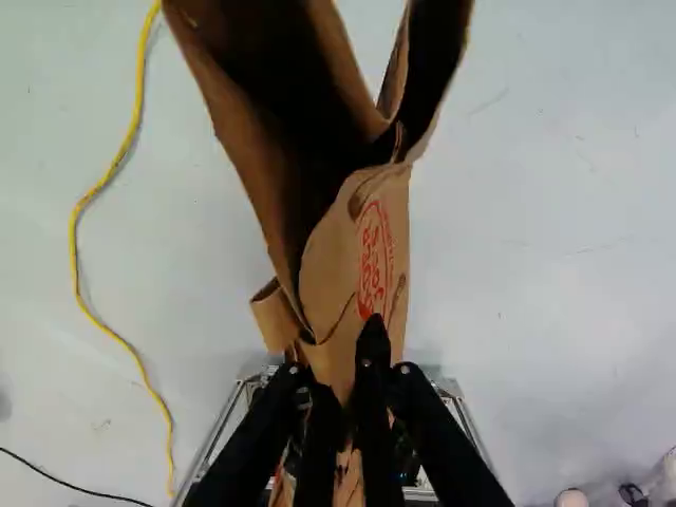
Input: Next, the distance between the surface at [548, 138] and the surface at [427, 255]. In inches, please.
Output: Close to 12.8 inches.
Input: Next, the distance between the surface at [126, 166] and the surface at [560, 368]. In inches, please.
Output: Close to 46.8 inches.
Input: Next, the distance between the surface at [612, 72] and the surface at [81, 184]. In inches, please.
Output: Close to 43.1 inches.
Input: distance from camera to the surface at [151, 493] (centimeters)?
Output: The camera is 95.7 centimeters from the surface at [151, 493].
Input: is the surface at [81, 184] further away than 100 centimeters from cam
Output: no
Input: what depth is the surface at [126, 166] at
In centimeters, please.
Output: That's 52.2 centimeters.
